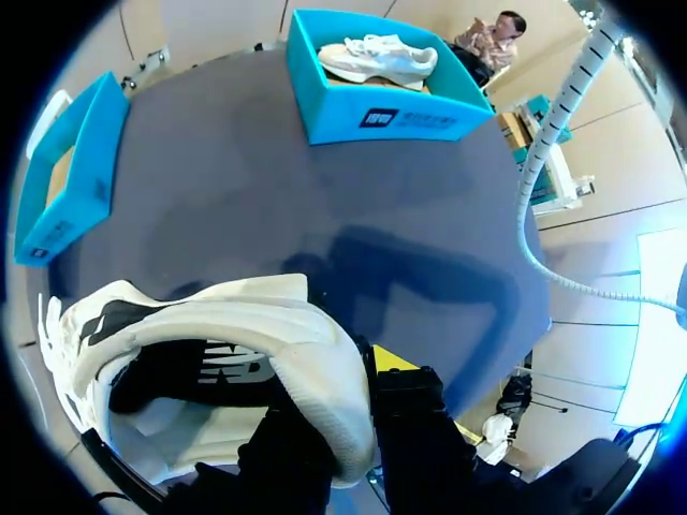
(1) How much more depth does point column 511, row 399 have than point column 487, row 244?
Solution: 38.3in
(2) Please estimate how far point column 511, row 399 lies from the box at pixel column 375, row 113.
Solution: 91.7in
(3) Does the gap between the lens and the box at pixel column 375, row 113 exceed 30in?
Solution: Nope
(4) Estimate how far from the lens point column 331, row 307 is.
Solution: 13.4in
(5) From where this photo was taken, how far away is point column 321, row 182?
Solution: 13.7in
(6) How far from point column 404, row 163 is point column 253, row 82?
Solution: 14.3in
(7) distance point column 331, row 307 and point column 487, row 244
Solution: 15.2in
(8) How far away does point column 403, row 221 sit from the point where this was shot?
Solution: 15.5in
